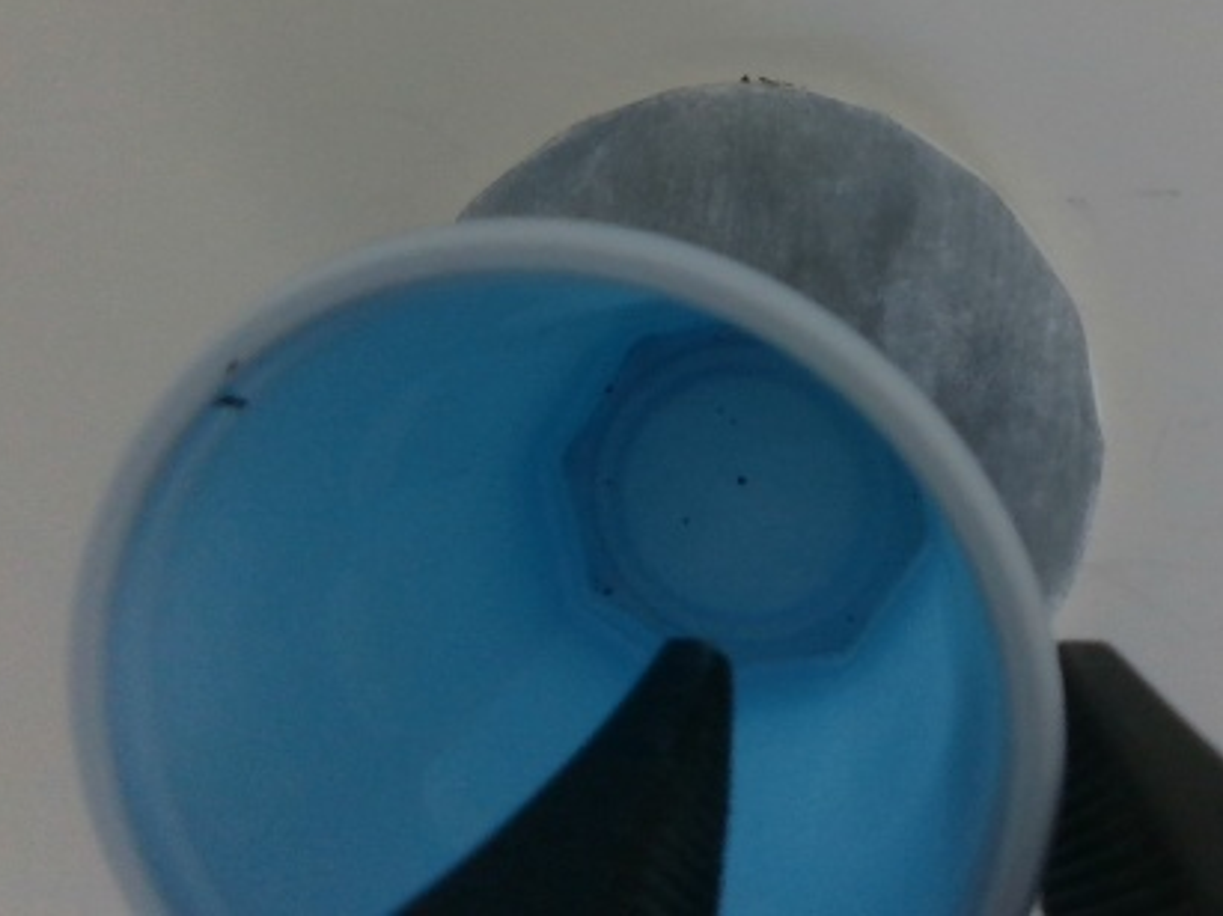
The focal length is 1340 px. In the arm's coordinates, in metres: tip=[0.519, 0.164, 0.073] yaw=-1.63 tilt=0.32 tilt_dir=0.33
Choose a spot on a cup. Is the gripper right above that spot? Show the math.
Cup: pixel (543, 453)
Where the gripper would land: (896, 658)
Error right in the picture ≈ -0.040 m
Error up in the picture ≈ 0.023 m
Picture right, in the arm's axes = (cos(yaw), sin(yaw)) = (cos(-1.63), sin(-1.63)) = (-0.059, -0.998)
Picture up, in the arm's axes = (-sin(yaw), cos(yaw)) = (0.998, -0.059)
Move = error right × picture right + error up × picture up = -0.040 × (-0.059, -0.998) + 0.023 × (0.998, -0.059) = (0.025, 0.039) m
Goal = tip + move = (0.519, 0.164) + (0.025, 0.039) = (0.544, 0.203) m
Length of the move = √(0.025² + 0.039²) = 0.046 m
Lined up (within 0.02 m)? 0.046 ≥ 0.02, so no
